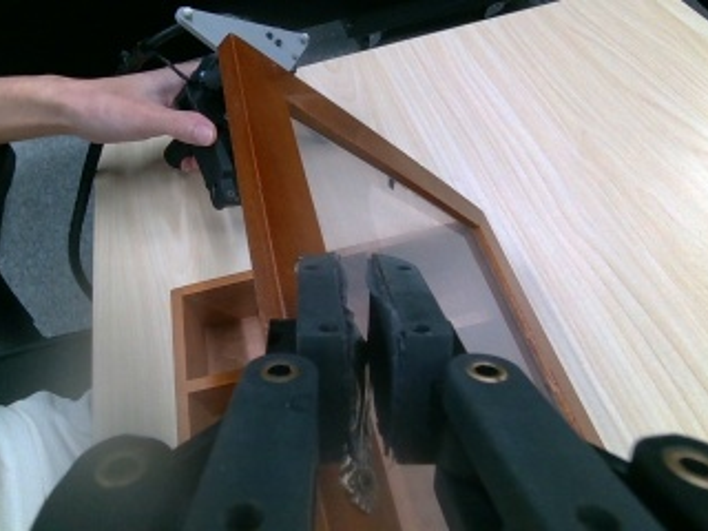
**Camera-wise, the point at [700, 344] or the point at [40, 162], which is closer?**
point at [700, 344]

**Check which of the point at [324, 266] and the point at [417, 370] is farther from the camera.**
point at [324, 266]

**Would the point at [12, 461] be more than 60 centimeters from the camera in this shot?**
nope

**The point at [706, 332] is further than the point at [288, 275] by how much (centimeters)?**
19.4

